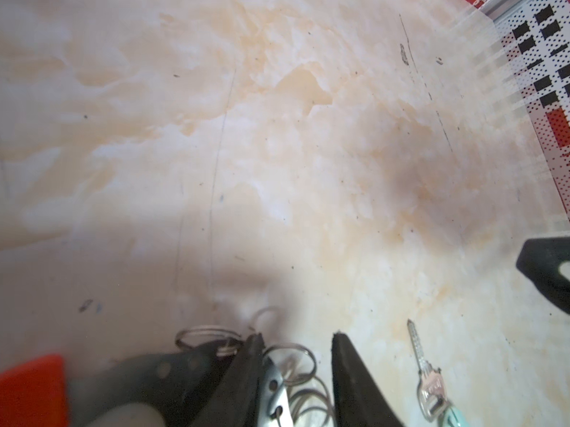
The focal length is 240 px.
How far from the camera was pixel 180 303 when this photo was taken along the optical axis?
0.10m

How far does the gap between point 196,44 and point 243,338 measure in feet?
0.43

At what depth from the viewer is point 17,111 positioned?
0.09 m

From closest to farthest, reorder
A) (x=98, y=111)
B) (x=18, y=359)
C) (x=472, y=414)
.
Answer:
(x=18, y=359), (x=98, y=111), (x=472, y=414)

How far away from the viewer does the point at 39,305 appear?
0.08m

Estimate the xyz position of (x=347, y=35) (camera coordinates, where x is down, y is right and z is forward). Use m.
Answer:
(-0.133, 0.050, 0.190)

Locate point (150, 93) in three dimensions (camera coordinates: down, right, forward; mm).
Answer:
(-48, -57, 108)

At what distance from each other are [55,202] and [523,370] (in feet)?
1.13

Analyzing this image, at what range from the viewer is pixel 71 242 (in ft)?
0.28

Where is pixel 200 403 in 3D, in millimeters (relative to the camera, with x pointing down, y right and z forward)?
(64, -30, 90)

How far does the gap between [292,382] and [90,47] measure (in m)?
0.15

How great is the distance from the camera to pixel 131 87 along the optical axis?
10.4cm

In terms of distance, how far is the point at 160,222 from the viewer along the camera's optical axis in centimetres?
9.8

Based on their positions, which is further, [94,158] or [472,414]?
[472,414]

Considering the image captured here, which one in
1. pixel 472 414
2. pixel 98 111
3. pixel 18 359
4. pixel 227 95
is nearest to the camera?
pixel 18 359

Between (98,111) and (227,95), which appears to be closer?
(98,111)

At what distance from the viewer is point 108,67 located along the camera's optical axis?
10.2 cm

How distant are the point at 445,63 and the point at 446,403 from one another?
1.042 ft

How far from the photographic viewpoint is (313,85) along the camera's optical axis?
0.16 m

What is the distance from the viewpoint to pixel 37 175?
0.08m

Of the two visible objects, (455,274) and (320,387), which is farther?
(455,274)

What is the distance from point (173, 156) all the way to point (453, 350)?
211 millimetres

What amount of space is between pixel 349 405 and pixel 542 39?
0.69 meters
